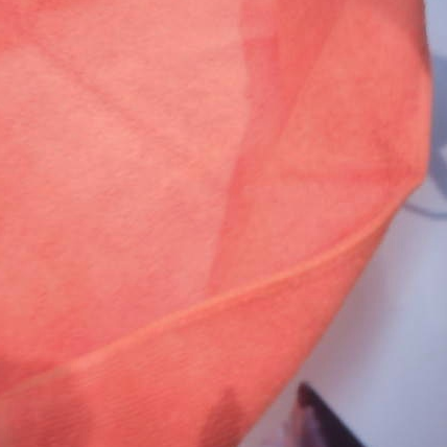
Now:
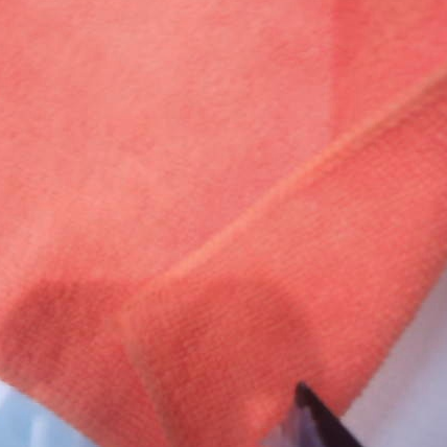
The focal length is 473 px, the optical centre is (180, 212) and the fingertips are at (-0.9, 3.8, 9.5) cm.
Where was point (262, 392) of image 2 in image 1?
out of view
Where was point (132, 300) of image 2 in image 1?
[11, 391]
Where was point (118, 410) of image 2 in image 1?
out of view
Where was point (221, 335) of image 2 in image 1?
[86, 439]
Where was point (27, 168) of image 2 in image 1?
out of view
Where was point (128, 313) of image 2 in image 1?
[6, 402]
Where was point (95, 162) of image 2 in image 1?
[4, 255]
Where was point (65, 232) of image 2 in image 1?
out of view
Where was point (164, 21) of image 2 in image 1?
[93, 154]
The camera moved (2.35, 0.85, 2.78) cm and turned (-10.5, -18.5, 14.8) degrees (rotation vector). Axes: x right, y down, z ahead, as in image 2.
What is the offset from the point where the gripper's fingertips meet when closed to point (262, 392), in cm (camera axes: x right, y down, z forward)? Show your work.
Match in image 1: out of view, so can't triangulate
Depth by eye ≈ 12.7 cm
Right of the camera = (x − centre x) × depth ÷ focal length = (262 − 180) × 12.7 ÷ 473 = 2.2 cm
Down from the camera = (y − centre y) × depth ÷ focal length = (392 − 212) × 12.7 ÷ 473 = 4.8 cm
Offset = (right, down, depth) − fingertips = (2.2, 4.8, 12.7) − (-0.9, 3.8, 9.5) = (3.1, 1.0, 3.2) cm
Between the fingers? no
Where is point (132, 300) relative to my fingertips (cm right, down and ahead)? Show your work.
Match in image 1: (11, 391)
Lens distortion: small
With the camera's turn undone = (11, 391) rotated by (10.5, 18.5, -14.8) degrees = (209, 307)
Disparity in x = 209 − 132 = 77 px
Pixels from centre = 209 − 180 = 29 px
Depth = (focal length × move right − pixels from centre × move ahead) ÷ disparity = (473 × 2.35 − 29 × 2.78) ÷ 77 = (1111.55 − 80.62) ÷ 77 = 1030.93 ÷ 77 = 13.4 cm
Right of the camera = (x − centre x) × depth ÷ focal length = (132 − 180) × 13.4 ÷ 473 = -1.4 cm
Down from the camera = (y − centre y) × depth ÷ focal length = (300 − 212) × 13.4 ÷ 473 = 2.5 cm
Offset = (right, down, depth) − fingertips = (-1.4, 2.5, 13.4) − (-0.9, 3.8, 9.5) = (-0.5, -1.3, 3.9) cm
Between the fingers? no
